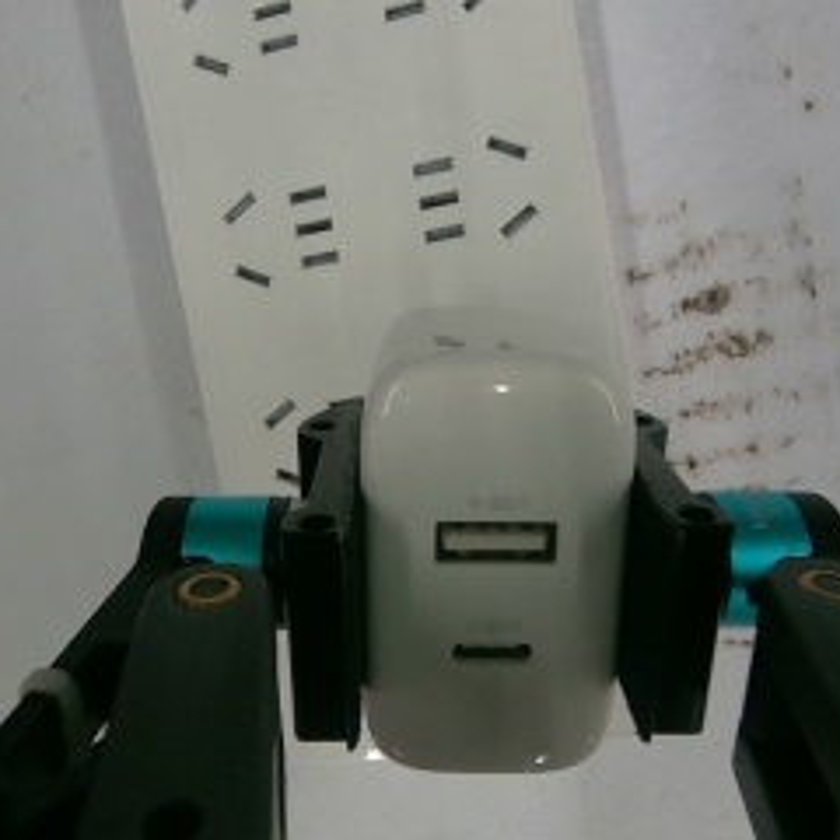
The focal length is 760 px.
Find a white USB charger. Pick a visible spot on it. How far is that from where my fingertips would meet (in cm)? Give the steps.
Where the fingertips would meet: pixel (454, 477), depth ≈ 11.2 cm
White USB charger: pixel (495, 565), depth ≈ 8.8 cm
Forward = object depth - fingertip depth = 8.8 - 11.2 = -2.4 cm
Right of the fingertips ≈ 0.3 cm
Down from the fingertips ≈ 0.8 cm
Total distance = √(forward² + right² + down²) = √((-2.4)² + 0.3² + 0.8²) = 2.5 cm
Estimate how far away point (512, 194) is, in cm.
14.3
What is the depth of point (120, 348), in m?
0.19
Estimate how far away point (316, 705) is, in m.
0.08
